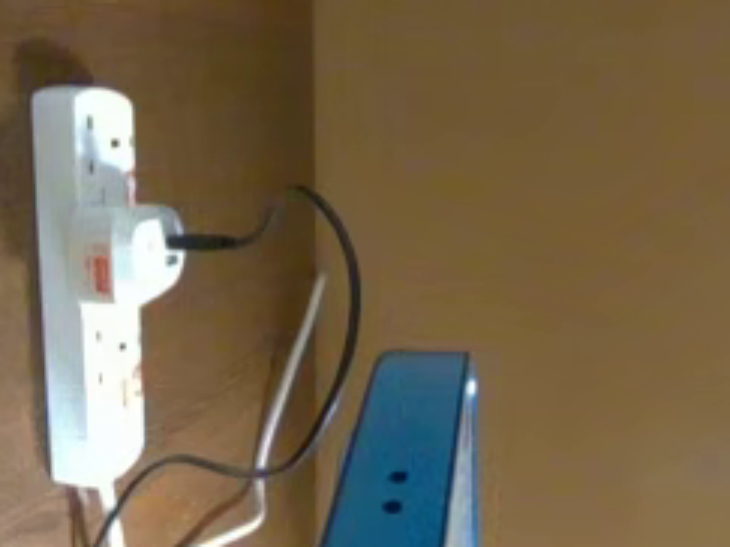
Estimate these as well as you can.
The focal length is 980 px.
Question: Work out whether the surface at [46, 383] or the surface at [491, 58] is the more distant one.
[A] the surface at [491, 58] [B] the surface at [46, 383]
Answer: A

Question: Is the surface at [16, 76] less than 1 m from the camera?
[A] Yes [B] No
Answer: A

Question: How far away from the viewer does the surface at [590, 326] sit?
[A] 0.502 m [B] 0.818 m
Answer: B

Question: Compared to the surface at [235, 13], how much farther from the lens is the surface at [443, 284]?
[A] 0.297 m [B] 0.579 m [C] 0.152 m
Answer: C

